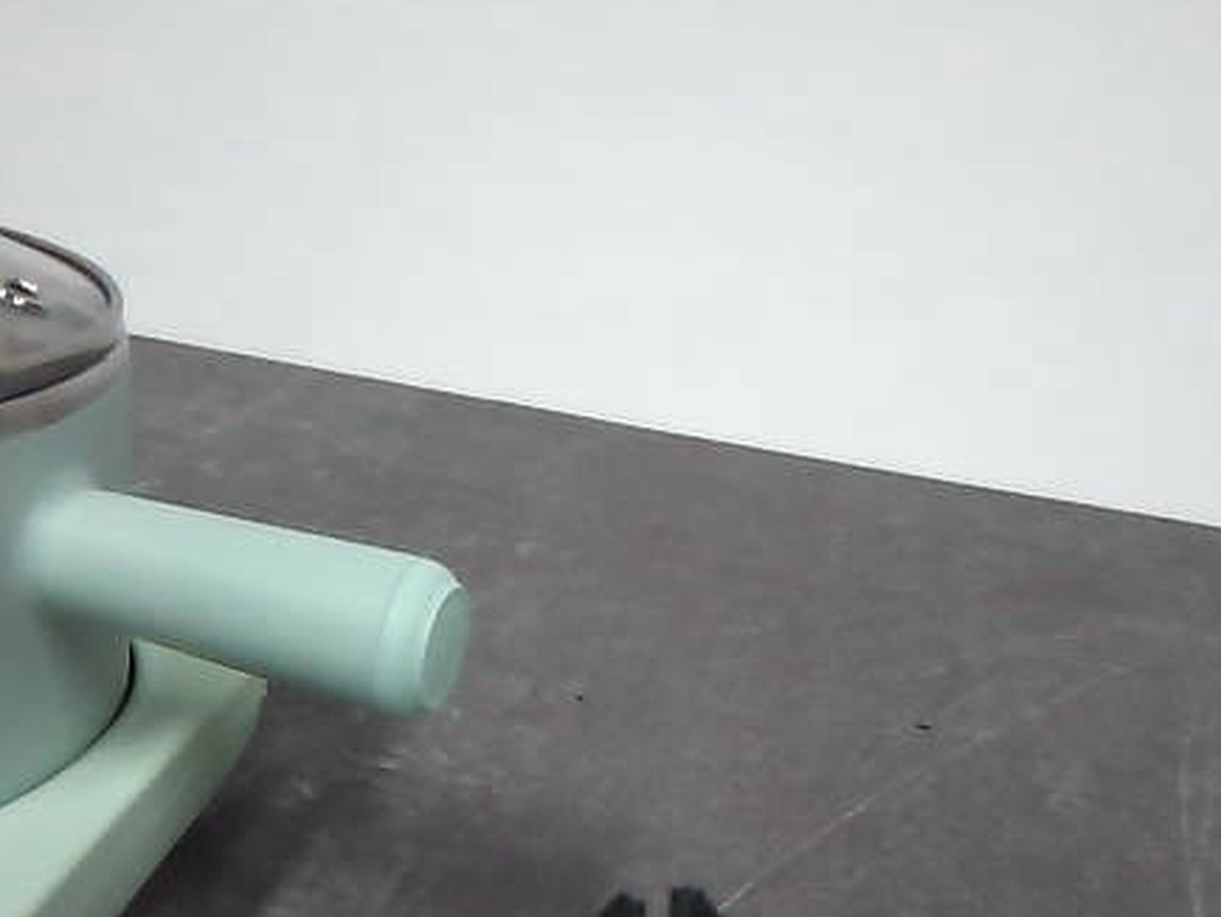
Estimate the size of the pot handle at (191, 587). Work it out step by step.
Real size ≈ 8.5 cm
Edges: (25, 550), (462, 647)
Size in pixels = √((462 - 25)² + (647 - 550)²) = 448 px
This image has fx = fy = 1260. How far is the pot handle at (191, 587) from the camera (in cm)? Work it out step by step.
Depth = focal length × real size / size in pixels = 1260 × 8.5 / 448 = 23.9 cm
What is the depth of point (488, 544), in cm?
55.4
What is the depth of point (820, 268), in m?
0.684
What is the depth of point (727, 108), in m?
0.654
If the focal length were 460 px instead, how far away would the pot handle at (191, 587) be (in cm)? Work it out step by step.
Depth = focal length × real size / size in pixels = 460 × 8.5 / 448 = 8.7 cm
